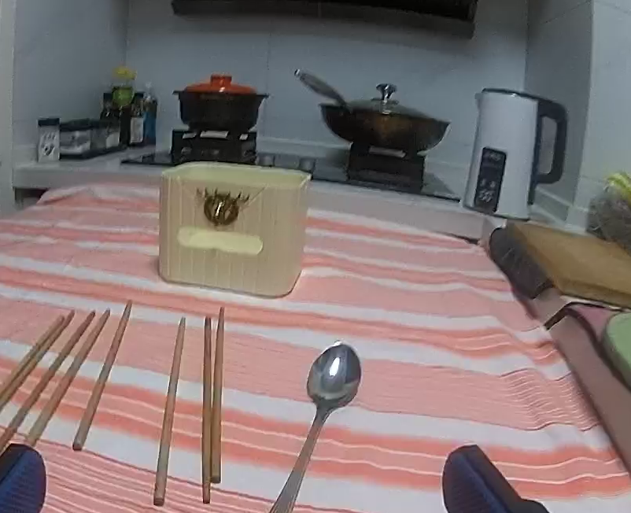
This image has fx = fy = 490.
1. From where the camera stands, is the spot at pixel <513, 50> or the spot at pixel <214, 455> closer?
the spot at pixel <214, 455>
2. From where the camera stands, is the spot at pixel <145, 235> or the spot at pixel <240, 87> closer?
the spot at pixel <145, 235>
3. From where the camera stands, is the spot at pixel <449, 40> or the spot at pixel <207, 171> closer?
the spot at pixel <207, 171>
